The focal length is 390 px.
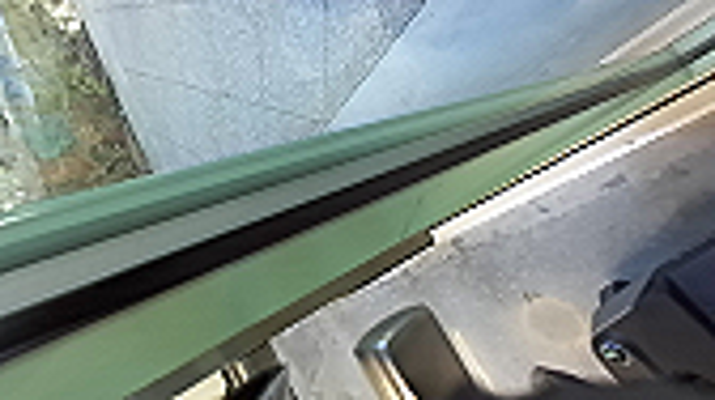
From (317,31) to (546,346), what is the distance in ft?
4.006

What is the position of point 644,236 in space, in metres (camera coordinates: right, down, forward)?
(0.714, 0.090, 0.953)

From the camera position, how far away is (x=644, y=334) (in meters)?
0.786

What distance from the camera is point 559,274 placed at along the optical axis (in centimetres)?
115.4

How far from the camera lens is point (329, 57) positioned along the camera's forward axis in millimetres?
1099

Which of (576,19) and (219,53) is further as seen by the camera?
(219,53)

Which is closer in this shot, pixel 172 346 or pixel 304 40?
pixel 172 346

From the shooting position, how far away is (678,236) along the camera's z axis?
901mm

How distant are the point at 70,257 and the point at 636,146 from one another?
1.096 m

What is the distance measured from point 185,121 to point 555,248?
1482mm

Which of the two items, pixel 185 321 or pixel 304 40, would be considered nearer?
pixel 185 321

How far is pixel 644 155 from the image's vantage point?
2.965 ft

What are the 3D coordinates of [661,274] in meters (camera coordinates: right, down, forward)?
(0.619, 0.152, 0.780)

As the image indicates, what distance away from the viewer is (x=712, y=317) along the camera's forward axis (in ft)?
2.404

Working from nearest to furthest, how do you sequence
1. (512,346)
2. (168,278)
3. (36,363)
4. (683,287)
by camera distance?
(36,363), (168,278), (683,287), (512,346)

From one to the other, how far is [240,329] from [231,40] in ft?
4.093

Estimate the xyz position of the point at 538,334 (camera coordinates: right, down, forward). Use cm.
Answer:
(60.0, 44.5, 127.2)

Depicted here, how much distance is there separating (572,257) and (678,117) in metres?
0.446

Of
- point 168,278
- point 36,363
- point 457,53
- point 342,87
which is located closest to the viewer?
point 36,363

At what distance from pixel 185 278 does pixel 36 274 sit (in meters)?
0.049

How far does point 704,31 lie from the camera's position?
0.610 meters

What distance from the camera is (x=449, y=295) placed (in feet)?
5.009

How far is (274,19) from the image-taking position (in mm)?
1123
